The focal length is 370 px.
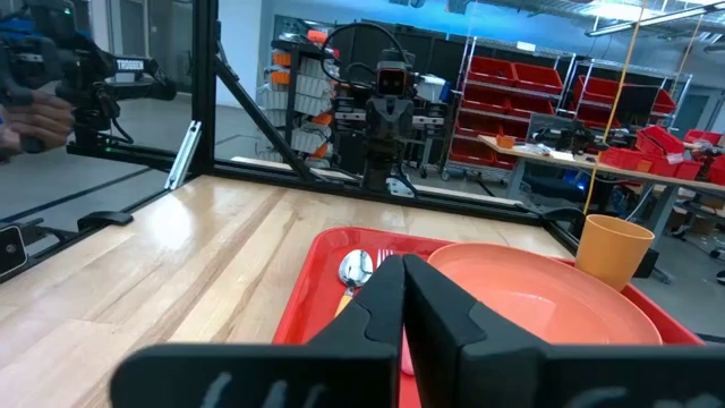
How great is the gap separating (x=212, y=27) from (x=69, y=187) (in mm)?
2818

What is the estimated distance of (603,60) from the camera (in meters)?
4.190

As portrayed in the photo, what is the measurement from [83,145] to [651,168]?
2.974 m

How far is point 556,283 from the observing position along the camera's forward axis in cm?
48.8

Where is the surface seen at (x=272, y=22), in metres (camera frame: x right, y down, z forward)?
(-1.173, -2.321, 4.597)

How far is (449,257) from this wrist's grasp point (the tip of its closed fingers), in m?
0.394

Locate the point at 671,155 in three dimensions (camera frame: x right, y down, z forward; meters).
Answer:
(1.987, -0.328, 2.359)

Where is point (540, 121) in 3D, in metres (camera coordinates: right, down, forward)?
(1.319, -0.635, 2.746)

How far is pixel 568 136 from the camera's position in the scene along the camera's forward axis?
2.571 meters

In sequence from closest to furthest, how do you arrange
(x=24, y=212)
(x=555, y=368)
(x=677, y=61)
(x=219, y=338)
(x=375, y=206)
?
(x=555, y=368) < (x=219, y=338) < (x=375, y=206) < (x=24, y=212) < (x=677, y=61)

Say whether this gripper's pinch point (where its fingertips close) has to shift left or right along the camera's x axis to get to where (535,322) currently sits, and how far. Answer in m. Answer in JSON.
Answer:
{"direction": "right", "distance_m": 0.183}

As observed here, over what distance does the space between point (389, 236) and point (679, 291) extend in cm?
292.6

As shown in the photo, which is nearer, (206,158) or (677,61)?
(206,158)

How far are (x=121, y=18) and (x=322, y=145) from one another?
3883mm

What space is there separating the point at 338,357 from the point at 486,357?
24 mm

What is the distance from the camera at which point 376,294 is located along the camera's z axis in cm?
7.7

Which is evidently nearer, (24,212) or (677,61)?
(24,212)

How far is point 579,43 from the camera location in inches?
175.40

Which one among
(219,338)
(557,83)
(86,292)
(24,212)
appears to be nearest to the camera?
(219,338)

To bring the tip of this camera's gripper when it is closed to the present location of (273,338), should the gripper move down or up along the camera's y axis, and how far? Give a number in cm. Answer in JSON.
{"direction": "down", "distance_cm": 9.0}

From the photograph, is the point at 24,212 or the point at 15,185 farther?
the point at 15,185

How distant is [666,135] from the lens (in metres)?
2.434

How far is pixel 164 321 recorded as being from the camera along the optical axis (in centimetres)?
32.9

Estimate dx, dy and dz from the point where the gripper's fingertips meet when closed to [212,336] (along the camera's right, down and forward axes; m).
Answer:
(-0.146, 0.096, 0.213)

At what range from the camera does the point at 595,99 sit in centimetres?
396.2

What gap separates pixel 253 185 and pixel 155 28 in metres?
5.200

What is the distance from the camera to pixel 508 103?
12.928 ft
